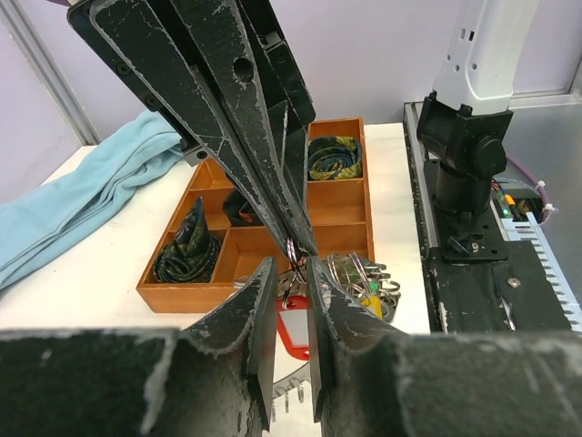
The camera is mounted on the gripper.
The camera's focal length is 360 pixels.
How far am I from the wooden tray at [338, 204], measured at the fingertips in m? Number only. 0.345
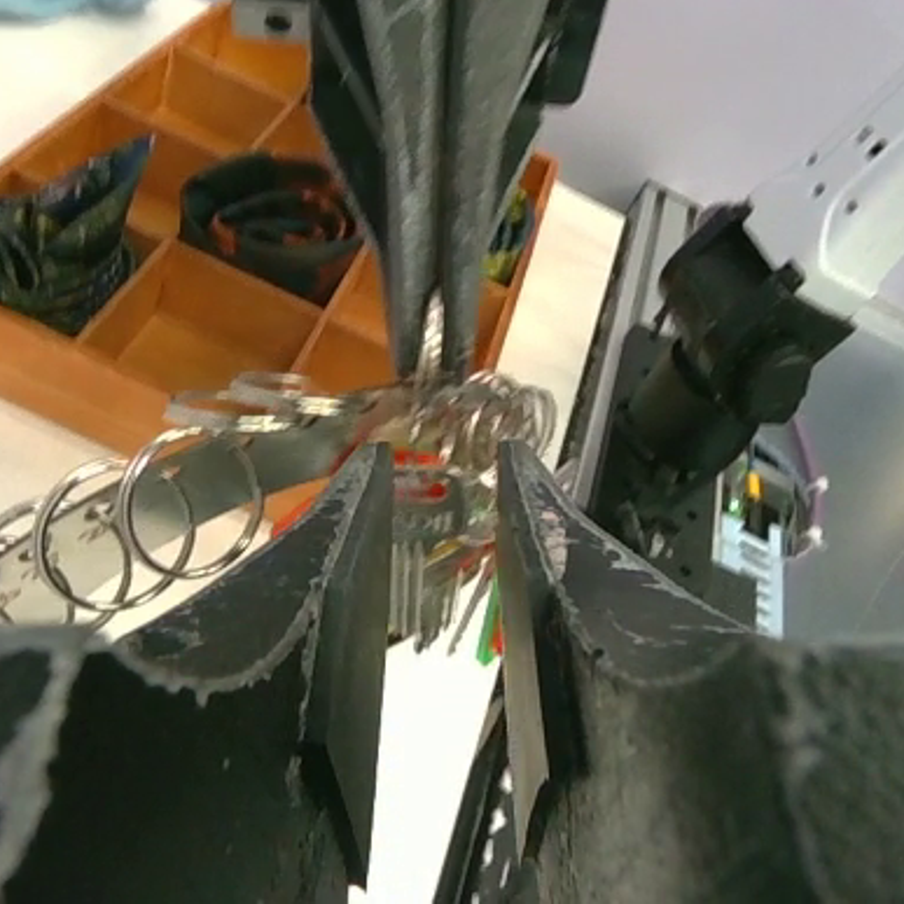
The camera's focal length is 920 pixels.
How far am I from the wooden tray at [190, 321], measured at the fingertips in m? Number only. 0.340
